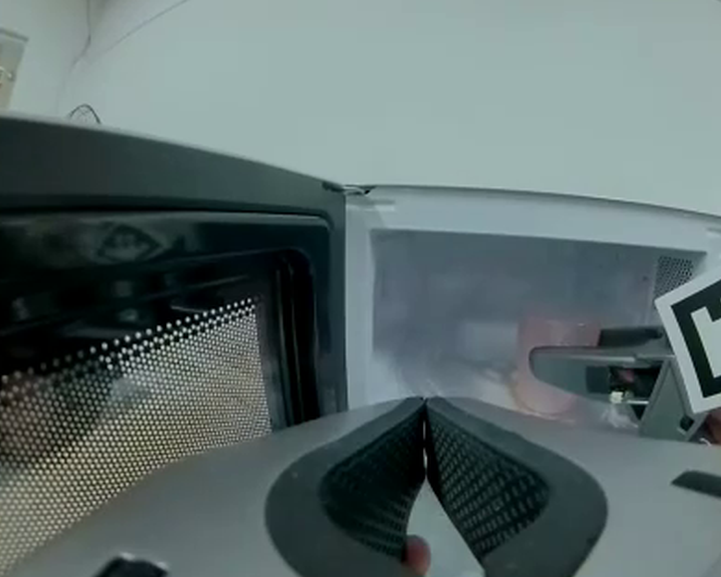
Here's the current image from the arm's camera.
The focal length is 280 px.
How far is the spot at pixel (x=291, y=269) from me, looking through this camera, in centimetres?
15 centimetres
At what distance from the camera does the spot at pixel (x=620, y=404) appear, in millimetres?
125 millimetres
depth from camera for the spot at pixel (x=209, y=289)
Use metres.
0.11 metres
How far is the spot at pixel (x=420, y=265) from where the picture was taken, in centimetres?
44 centimetres
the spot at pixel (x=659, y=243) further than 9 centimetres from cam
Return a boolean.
True
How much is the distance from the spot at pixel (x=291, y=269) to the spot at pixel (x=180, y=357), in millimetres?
68 millimetres
